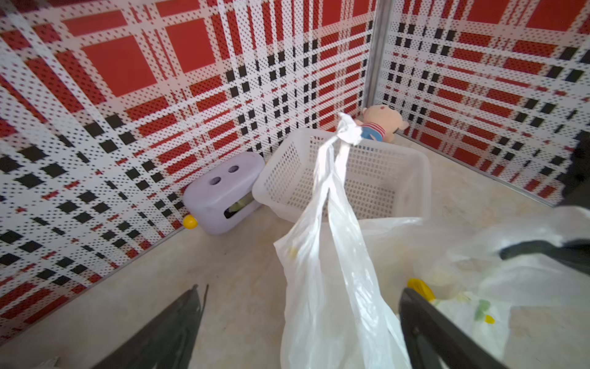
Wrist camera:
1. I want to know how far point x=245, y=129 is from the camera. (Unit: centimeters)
56cm
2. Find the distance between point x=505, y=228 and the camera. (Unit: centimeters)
15cm
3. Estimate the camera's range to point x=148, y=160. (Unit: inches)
17in
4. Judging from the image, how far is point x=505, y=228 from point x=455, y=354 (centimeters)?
14cm
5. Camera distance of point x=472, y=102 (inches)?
23in
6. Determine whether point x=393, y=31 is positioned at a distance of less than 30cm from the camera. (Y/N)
N
